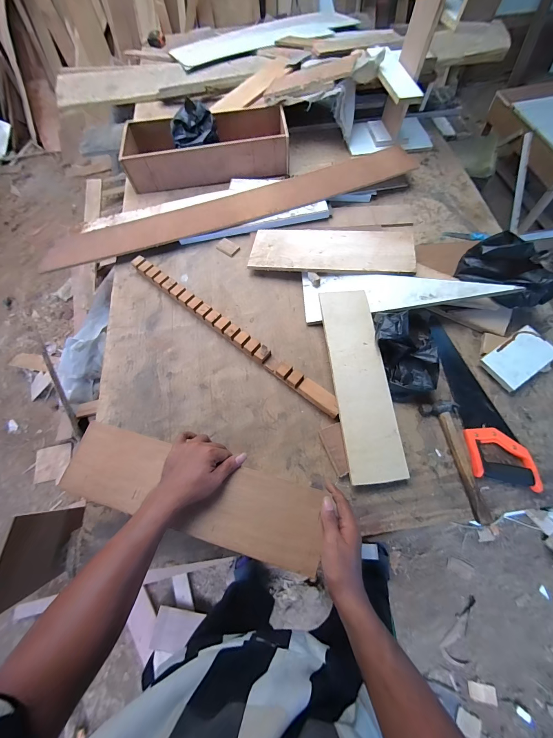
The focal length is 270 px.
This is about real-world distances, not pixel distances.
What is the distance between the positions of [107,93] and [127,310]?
47.53 inches

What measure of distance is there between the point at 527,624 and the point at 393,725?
4.265 ft

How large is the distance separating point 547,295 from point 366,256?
0.425 meters

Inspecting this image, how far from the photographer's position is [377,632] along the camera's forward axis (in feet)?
1.144

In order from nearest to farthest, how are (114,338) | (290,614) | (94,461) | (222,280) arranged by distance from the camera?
(94,461) → (114,338) → (222,280) → (290,614)

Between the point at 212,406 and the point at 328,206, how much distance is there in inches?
28.30

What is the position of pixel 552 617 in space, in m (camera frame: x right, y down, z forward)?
(1.092, 0.981, 1.083)

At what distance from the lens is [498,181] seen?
1.945m

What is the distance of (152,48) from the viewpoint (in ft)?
4.639

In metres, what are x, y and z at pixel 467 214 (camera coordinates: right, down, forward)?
(0.619, -0.501, 0.887)

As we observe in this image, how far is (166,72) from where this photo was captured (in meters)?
1.241

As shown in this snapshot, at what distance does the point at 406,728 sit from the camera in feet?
0.997

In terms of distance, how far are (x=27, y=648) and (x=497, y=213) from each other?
2.900 metres

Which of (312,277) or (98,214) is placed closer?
(312,277)

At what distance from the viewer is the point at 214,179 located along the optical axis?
979 millimetres

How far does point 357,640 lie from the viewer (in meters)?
0.349

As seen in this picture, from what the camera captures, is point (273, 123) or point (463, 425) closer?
point (463, 425)

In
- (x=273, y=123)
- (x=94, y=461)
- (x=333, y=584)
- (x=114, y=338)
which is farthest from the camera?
(x=273, y=123)

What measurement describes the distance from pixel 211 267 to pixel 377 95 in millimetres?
948

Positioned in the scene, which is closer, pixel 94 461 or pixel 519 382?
pixel 94 461

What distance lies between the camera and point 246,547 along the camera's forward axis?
0.440 meters

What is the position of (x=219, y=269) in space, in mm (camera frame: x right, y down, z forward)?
(-176, -305, 839)

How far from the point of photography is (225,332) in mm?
712
